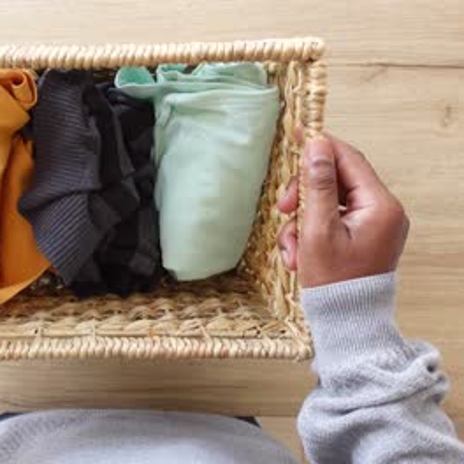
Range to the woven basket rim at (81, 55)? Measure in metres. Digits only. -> 1.028
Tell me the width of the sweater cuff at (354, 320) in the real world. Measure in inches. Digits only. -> 2.7
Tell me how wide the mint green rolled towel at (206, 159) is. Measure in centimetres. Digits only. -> 10.5
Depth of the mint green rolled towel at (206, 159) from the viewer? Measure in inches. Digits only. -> 44.2
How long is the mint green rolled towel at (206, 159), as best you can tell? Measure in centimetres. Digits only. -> 19.6
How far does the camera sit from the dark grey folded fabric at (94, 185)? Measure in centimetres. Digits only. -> 113.0
